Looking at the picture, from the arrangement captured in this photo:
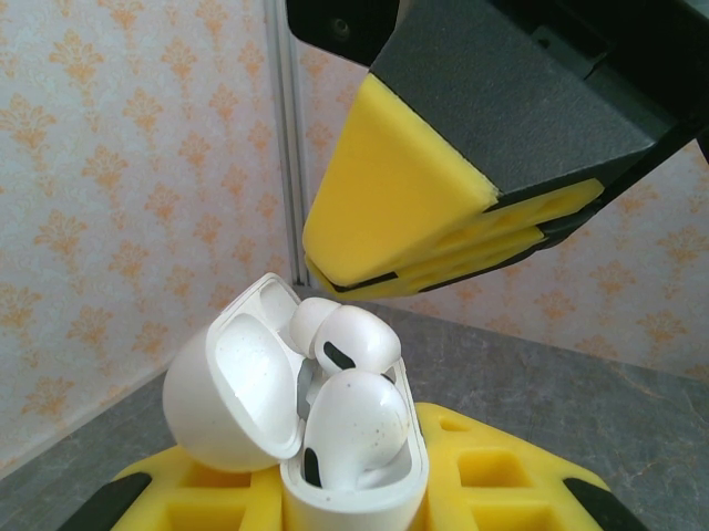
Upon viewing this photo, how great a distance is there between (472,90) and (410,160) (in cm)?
1.8

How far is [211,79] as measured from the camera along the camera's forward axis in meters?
0.65

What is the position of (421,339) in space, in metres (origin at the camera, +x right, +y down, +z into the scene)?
(0.112, 0.112, 0.672)

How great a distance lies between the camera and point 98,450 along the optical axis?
0.49m

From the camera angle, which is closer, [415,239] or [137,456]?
[415,239]

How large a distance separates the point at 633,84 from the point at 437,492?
0.09 m

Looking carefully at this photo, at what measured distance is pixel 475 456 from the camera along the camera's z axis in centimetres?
7.4

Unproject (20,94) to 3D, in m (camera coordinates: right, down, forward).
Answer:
(-0.342, -0.179, 0.449)

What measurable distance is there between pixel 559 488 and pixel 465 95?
0.221ft

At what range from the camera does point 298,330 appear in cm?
8.4

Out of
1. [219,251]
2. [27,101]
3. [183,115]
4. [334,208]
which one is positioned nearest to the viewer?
[334,208]

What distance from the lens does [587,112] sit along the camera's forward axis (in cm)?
8.0

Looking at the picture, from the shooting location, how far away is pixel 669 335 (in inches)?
24.06

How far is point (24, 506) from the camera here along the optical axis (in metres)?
0.43

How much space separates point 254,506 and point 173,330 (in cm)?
66.2

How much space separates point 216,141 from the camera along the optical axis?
0.68 meters

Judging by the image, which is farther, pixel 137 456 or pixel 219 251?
pixel 219 251
